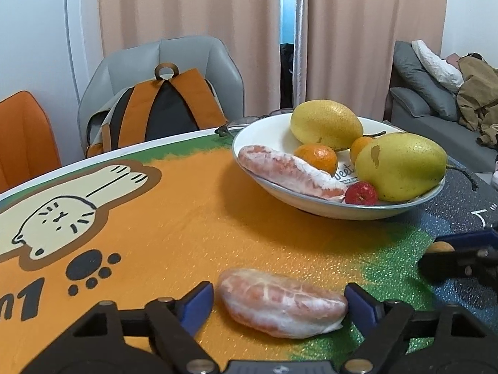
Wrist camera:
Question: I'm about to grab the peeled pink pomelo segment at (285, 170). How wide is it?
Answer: That'd be about 0.9 inches.

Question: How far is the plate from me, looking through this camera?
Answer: Roughly 11.6 inches from the viewpoint.

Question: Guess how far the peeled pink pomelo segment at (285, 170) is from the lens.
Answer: Looks like 7.3 inches.

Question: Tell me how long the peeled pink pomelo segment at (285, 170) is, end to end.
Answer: 3.4 inches.

